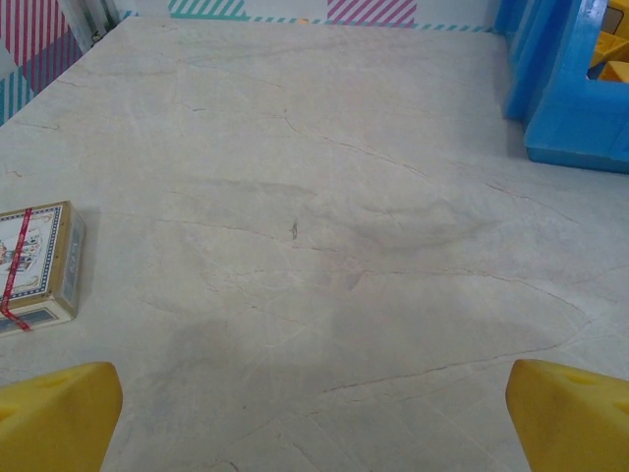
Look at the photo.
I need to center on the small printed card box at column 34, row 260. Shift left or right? Left
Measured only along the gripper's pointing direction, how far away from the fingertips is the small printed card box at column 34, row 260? About 0.079 m
